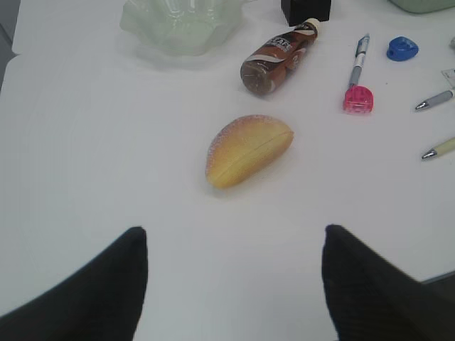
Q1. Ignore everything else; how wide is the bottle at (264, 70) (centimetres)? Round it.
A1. 5 centimetres.

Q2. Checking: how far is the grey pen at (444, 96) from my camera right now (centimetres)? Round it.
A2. 47 centimetres.

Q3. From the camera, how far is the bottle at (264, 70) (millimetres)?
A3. 473 millimetres.

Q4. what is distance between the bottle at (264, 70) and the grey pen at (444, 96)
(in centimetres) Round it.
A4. 24 centimetres.

